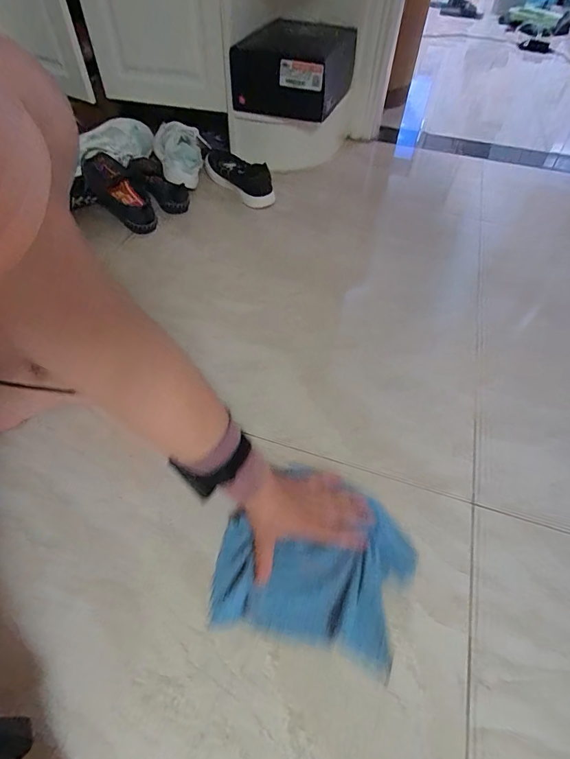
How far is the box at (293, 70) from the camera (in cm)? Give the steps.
Opposite edges: (229, 70), (353, 70)
Physical size: about 33.2 cm
Size in the image = 353 - 229 = 124 px
Focal length: about 390 px
Distance from the camera = focal length * physical size / size in the image = 390 * 33.2 / 124 = 104.4 cm
